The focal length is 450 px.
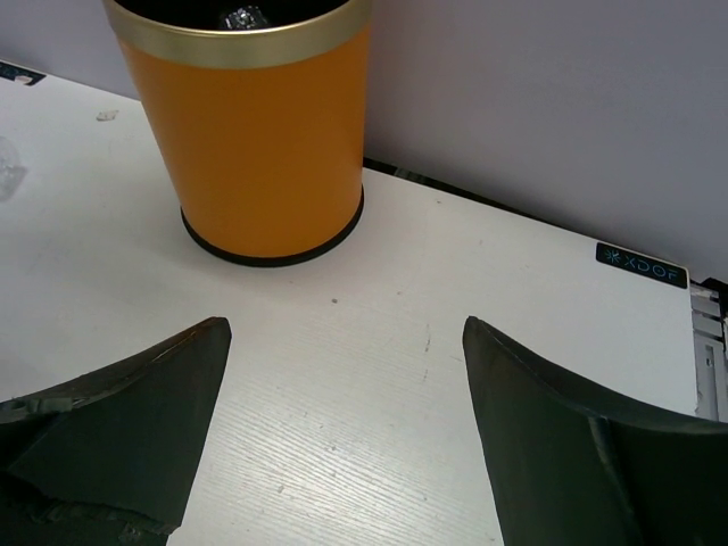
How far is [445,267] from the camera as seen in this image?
528mm

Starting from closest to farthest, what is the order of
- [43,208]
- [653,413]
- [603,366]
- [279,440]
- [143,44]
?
1. [653,413]
2. [143,44]
3. [279,440]
4. [603,366]
5. [43,208]

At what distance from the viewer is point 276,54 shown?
326 millimetres

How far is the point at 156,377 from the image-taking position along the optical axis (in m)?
0.099

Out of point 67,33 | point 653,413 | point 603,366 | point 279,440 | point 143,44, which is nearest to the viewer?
point 653,413

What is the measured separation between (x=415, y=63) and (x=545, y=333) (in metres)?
0.337

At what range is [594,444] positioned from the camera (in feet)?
0.220

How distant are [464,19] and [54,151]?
56.2 cm

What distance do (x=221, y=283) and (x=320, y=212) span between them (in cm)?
13.8

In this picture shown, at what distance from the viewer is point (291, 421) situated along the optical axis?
1.363 ft

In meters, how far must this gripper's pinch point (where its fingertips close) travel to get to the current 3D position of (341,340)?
0.320

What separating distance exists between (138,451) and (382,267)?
0.440 metres

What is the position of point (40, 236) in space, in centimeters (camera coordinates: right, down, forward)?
(-38.6, -5.2, 52.4)

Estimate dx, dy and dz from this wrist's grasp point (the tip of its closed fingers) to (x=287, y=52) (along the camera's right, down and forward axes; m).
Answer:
(-0.051, -0.185, 0.179)

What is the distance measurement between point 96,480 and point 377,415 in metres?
0.363

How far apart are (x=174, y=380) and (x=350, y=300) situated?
0.389 meters

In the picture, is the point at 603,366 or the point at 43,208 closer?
the point at 603,366

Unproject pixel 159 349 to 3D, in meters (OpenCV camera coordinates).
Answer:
(-0.051, 0.018, 0.111)

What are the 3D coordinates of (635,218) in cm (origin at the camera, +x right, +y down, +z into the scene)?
(33.0, -7.4, 53.8)

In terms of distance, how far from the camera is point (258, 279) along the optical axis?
50.5cm

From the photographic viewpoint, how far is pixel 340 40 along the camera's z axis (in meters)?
0.349

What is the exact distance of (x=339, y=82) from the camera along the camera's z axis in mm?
380

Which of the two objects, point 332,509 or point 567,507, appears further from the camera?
point 332,509

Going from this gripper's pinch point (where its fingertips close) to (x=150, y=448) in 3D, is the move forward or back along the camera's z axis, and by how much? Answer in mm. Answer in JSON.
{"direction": "back", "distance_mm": 53}

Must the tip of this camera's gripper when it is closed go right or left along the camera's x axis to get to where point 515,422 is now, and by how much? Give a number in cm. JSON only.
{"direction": "right", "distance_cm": 4.1}

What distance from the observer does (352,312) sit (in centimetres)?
48.6
